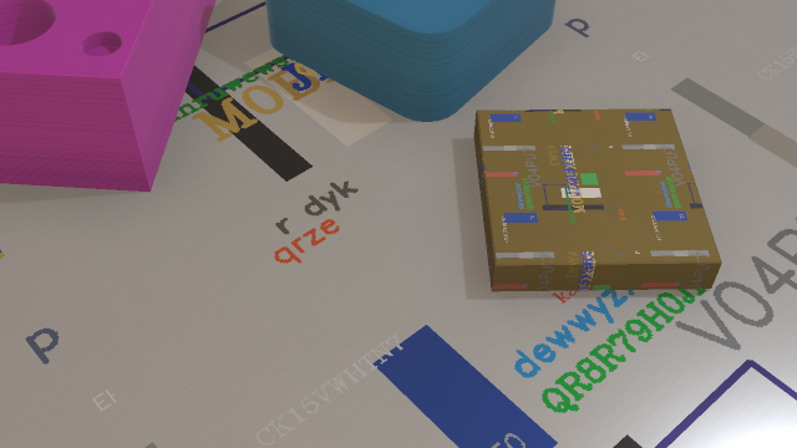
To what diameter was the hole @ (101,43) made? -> 0.7 in
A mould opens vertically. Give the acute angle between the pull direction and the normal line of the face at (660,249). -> 0°
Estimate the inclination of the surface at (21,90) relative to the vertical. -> 0°
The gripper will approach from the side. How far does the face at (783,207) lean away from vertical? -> 90°
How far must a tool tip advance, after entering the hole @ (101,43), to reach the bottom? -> 0.3 in
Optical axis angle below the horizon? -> 48°
